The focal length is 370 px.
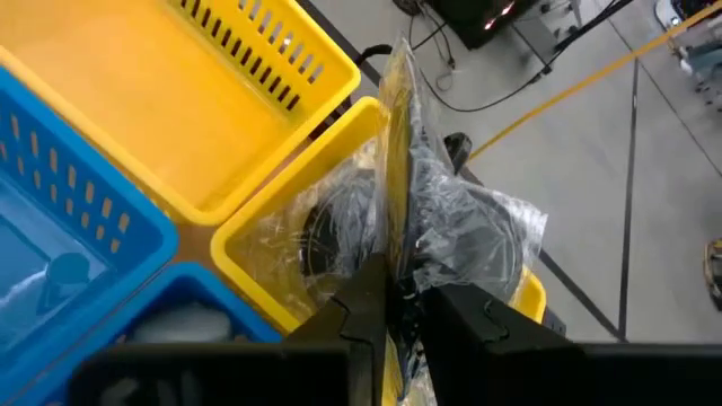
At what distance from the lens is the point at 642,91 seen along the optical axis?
3.528 m

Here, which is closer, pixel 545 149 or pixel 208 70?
pixel 208 70

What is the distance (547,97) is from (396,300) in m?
2.665

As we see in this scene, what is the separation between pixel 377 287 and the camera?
80 millimetres

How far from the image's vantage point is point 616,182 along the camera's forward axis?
2513 mm

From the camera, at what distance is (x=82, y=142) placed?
0.352 ft

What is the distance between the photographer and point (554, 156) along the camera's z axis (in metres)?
2.149

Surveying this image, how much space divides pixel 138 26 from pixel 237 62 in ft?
0.163

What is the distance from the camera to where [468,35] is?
1.996m

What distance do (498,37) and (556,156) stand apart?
817 millimetres

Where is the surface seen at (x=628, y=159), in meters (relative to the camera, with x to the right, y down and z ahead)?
(2.035, -0.346, 2.763)

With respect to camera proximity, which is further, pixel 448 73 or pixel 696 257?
pixel 696 257

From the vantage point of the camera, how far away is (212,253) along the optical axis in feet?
0.385

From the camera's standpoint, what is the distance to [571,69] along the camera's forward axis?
2721 millimetres

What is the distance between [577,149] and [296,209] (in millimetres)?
2642

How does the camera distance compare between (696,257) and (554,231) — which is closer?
(554,231)

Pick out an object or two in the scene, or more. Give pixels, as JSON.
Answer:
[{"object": "crinkly clear packet", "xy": [434, 230]}]

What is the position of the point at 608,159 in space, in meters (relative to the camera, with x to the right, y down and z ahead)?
(1.738, -0.320, 2.559)
